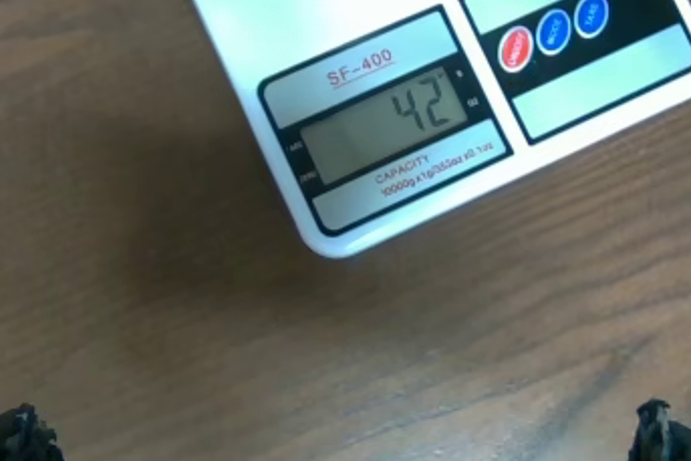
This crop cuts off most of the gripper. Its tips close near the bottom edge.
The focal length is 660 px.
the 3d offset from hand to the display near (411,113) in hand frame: Should be 2.1 cm right, 1.1 cm up and 13.6 cm forward.
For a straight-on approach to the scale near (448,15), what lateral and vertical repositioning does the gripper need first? Correction is 3.3 cm right and 4.0 cm up.
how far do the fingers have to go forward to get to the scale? 15.4 cm ahead.
